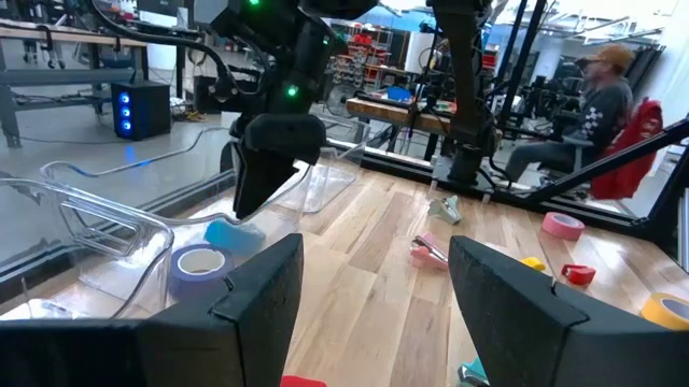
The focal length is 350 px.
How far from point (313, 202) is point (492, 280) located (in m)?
0.497

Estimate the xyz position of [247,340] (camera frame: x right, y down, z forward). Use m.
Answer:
(-0.018, 0.026, 0.062)

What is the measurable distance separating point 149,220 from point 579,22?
16.279ft

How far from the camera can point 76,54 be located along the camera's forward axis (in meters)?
3.492

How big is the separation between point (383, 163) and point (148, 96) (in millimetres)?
3372

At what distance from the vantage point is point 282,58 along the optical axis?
0.327 metres

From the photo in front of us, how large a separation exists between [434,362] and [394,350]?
1.42 inches

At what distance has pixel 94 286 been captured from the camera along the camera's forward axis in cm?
32.3

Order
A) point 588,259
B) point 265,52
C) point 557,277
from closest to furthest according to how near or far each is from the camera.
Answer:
1. point 265,52
2. point 557,277
3. point 588,259

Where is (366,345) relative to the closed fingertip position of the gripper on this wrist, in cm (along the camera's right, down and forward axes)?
(0.7, 11.5, 20.2)

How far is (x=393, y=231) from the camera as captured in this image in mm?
522

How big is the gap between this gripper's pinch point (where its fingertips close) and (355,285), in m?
0.290

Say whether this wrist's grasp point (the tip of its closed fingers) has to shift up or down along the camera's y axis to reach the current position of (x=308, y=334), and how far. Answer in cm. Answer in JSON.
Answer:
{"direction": "down", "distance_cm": 10.5}

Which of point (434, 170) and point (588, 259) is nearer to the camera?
point (588, 259)

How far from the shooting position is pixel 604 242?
62.3 cm

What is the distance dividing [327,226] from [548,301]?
0.446 m

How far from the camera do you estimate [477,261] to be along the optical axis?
88mm

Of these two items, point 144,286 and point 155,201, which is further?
point 155,201

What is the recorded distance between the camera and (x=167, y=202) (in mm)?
458

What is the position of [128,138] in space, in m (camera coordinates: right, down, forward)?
(-2.105, -0.563, 3.331)

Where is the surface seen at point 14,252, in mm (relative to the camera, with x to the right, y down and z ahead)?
(-311, 52, 322)

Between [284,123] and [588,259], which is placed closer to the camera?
[284,123]

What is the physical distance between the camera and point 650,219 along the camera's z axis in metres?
0.654

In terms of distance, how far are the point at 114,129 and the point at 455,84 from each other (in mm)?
3757

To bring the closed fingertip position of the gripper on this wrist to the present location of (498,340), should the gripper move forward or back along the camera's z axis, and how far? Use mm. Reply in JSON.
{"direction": "back", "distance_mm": 31}

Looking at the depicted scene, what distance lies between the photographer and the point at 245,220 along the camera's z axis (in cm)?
36.3

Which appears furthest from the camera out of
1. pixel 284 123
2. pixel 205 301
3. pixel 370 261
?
pixel 370 261
